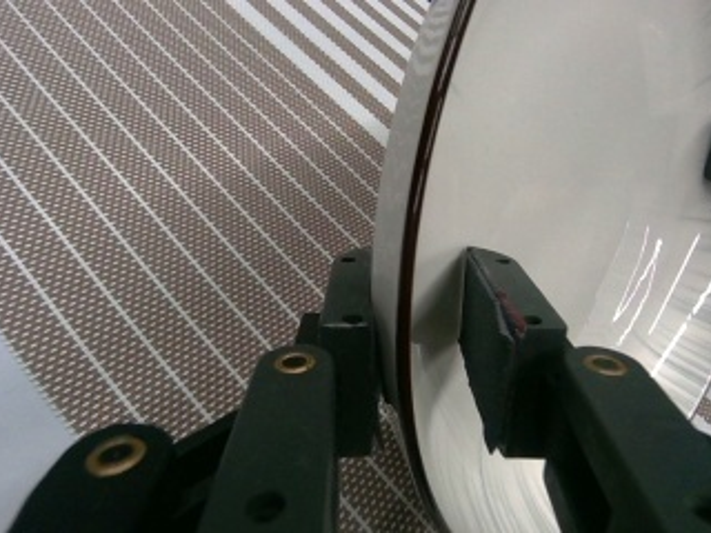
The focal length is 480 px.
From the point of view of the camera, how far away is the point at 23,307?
0.419 ft

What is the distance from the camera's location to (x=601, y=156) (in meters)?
0.14

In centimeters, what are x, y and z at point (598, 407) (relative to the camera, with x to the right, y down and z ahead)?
(3.1, 1.8, 5.9)

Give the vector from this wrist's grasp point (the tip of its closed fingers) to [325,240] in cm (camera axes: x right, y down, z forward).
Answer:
(-2.4, -1.7, 5.8)

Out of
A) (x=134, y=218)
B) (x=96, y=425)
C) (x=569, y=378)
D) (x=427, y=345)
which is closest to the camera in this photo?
(x=569, y=378)

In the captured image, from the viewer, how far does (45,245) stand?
0.456 ft

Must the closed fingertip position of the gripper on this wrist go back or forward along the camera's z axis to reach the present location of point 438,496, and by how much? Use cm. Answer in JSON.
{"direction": "back", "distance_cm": 2.2}

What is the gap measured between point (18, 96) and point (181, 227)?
0.07 m

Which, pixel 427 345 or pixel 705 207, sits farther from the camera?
pixel 705 207

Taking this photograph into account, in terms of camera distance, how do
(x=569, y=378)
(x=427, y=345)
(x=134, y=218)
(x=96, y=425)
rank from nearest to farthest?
(x=569, y=378) → (x=427, y=345) → (x=96, y=425) → (x=134, y=218)

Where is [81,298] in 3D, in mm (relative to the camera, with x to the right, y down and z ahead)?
(-75, 9, 134)

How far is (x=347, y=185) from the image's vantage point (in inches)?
7.50

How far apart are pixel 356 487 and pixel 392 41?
231 mm

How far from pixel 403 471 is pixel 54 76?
0.18m

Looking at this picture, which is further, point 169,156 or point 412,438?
point 169,156

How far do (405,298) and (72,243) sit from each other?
4.45 inches

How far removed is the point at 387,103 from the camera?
0.23m

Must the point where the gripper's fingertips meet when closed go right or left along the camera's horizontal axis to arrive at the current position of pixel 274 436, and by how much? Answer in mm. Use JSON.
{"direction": "left", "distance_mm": 23}

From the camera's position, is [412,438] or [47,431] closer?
[412,438]

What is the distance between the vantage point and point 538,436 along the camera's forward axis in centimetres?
7.5

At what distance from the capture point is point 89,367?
0.409 ft

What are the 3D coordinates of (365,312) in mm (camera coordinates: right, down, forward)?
(2, 8, 81)

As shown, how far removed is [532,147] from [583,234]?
5.3 centimetres

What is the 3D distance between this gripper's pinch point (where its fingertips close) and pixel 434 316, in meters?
0.02

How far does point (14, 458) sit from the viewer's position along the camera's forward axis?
109 millimetres

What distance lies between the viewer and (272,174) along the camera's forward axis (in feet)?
0.59

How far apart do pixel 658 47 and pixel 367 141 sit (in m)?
0.11
